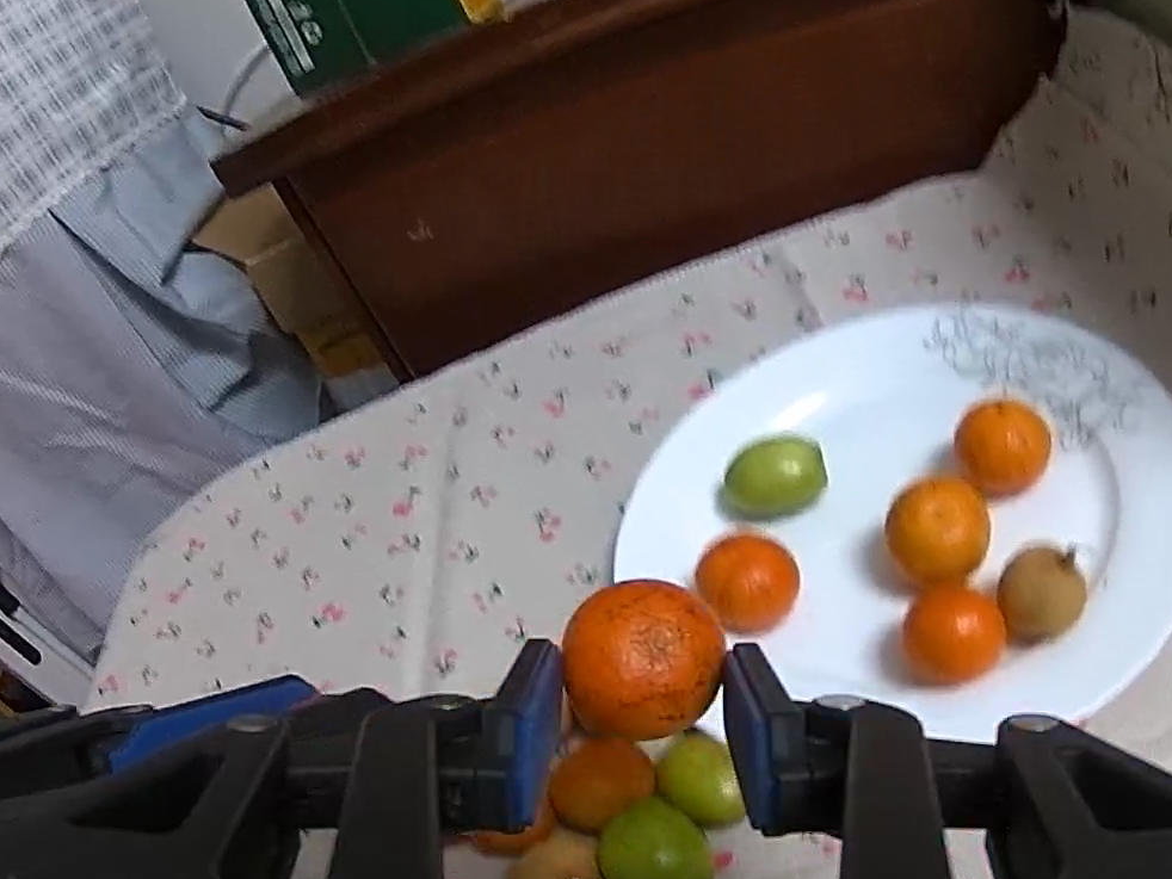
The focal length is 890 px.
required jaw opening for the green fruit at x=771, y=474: 3.7 cm
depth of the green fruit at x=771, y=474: 30.5 cm
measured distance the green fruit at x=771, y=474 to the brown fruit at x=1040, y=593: 10.7 cm
